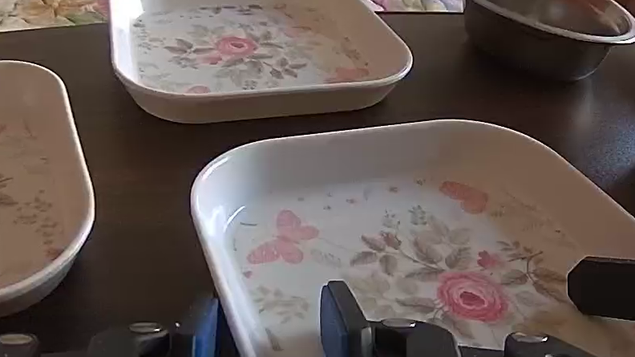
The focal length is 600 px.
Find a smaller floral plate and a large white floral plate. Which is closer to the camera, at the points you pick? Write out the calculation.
Smaller floral plate: at (202, 47), depth ≈ 31.8 cm
Large white floral plate: at (456, 225), depth ≈ 20.2 cm
Compare the depths: 20.2 < 31.8
Answer: large white floral plate
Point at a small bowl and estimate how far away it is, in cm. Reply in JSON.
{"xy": [559, 47], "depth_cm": 30.2}
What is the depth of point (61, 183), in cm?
21.5
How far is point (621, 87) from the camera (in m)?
0.35
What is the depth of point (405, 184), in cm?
21.8
